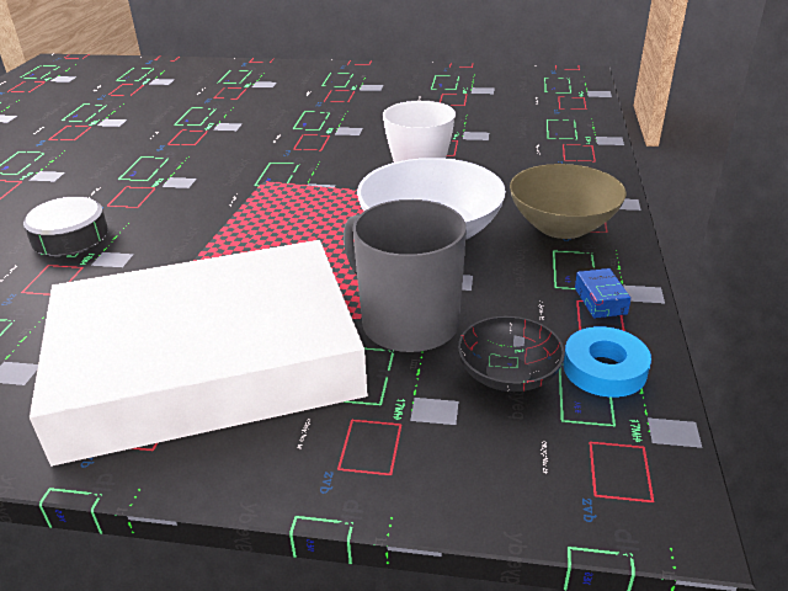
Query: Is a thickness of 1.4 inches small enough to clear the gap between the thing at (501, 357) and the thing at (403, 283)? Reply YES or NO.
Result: NO.
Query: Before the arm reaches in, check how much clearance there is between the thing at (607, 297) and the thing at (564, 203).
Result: 2.6 inches.
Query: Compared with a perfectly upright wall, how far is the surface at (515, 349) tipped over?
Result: 59 deg.
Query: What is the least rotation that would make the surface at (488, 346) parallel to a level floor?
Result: 36 deg.
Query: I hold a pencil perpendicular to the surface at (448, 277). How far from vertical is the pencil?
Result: 88 deg.
